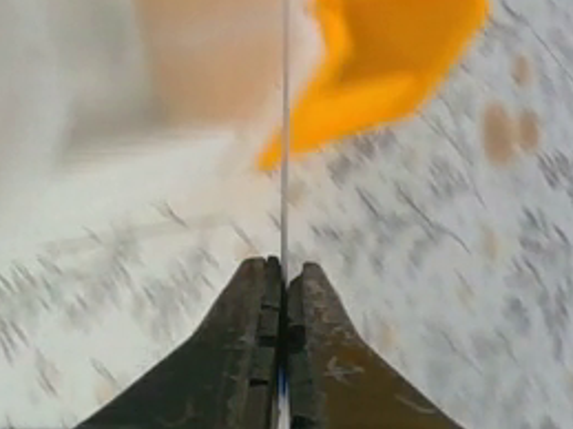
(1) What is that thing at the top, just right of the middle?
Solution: It's a bright orange object with a pointed lower corner, but it's too blurry and cut off to say exactly what it is.
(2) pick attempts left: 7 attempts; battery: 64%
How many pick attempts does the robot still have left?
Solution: The robot has 7 attempts left.
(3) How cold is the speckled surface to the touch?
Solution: Can't tell from a photo.
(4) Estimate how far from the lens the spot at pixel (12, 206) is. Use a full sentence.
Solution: The camera sees the spot at pixel (12, 206) at a depth of 26.1 centimeters.
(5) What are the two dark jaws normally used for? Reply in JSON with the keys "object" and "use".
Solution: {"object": "gripper jaws", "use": "grasping and holding things"}
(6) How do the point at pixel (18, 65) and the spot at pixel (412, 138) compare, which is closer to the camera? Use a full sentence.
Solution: For the point at pixel (18, 65) versus the spot at pixel (412, 138), closer to the camera is the point at pixel (18, 65).
